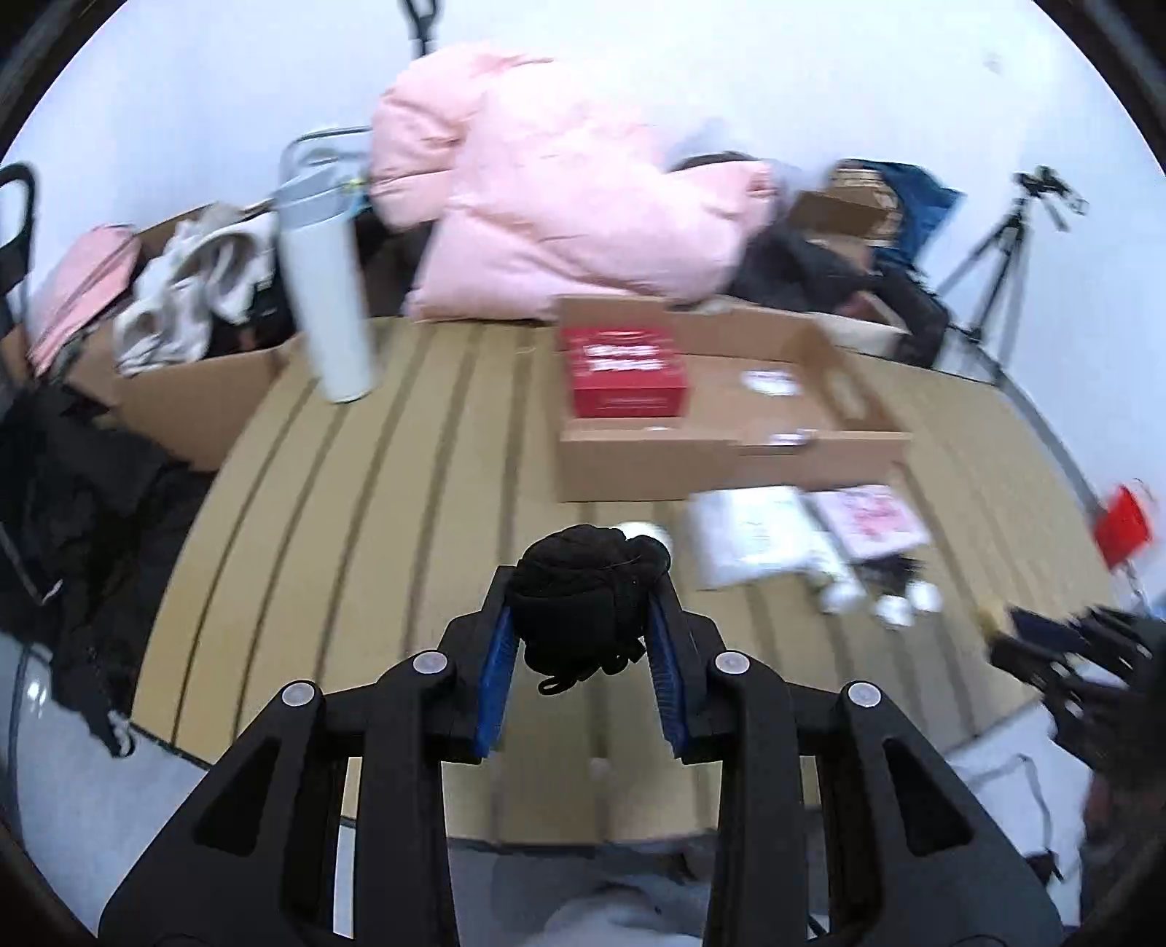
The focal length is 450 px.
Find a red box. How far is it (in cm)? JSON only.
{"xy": [625, 373], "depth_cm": 40.1}
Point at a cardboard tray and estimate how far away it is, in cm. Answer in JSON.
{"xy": [823, 435], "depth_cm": 31.5}
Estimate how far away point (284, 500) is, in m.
0.320
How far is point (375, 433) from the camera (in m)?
0.381
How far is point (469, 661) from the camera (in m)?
0.079
